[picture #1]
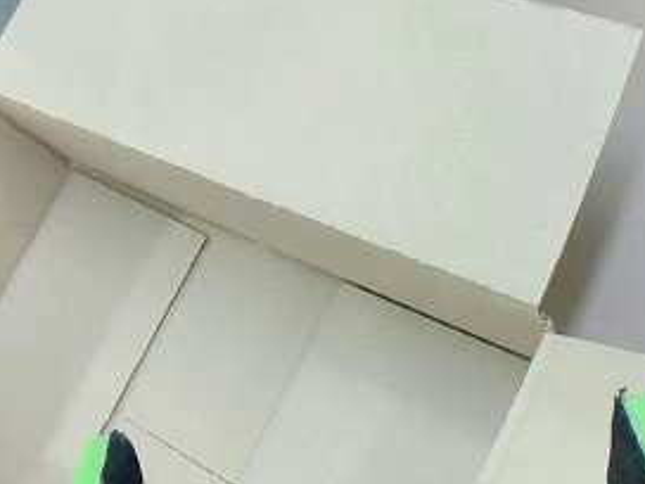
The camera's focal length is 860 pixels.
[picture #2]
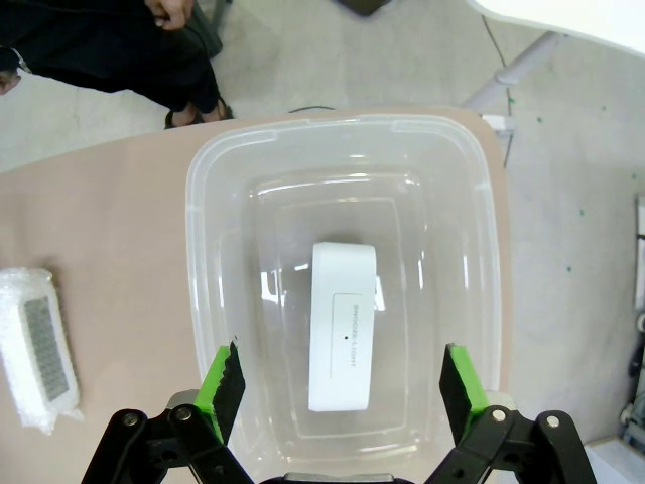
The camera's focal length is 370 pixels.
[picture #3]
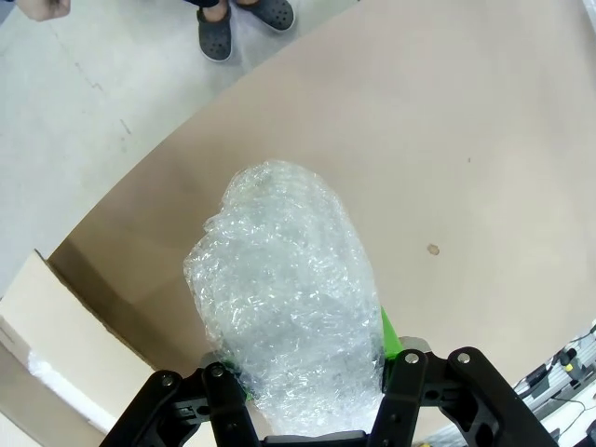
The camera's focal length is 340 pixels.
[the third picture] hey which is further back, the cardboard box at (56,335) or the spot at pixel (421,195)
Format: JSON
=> {"result": "spot at pixel (421,195)"}
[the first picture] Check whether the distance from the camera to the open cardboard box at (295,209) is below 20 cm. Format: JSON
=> {"result": false}
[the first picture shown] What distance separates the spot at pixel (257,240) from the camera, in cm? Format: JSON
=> {"result_cm": 47.7}
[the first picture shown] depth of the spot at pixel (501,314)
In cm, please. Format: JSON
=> {"result_cm": 34.6}
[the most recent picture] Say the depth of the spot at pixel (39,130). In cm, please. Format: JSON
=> {"result_cm": 105.9}
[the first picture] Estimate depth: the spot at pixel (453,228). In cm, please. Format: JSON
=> {"result_cm": 33.0}
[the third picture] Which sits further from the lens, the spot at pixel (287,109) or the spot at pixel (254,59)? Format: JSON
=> {"result": "spot at pixel (254,59)"}
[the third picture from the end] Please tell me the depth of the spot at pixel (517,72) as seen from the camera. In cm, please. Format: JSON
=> {"result_cm": 33.7}
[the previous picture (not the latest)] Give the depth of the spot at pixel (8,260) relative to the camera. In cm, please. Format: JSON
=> {"result_cm": 33.5}
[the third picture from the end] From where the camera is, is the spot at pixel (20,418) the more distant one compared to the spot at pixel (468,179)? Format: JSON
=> {"result": true}
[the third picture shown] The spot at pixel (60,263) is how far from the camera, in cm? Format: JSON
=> {"result_cm": 32.1}
